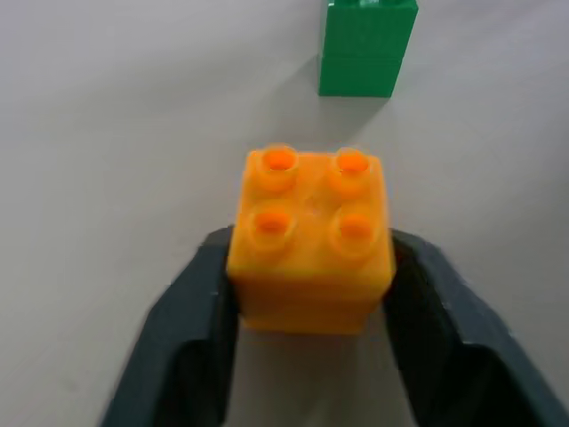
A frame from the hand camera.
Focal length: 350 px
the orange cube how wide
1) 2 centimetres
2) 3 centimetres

2

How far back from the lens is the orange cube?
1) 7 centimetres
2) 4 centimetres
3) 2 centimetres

1

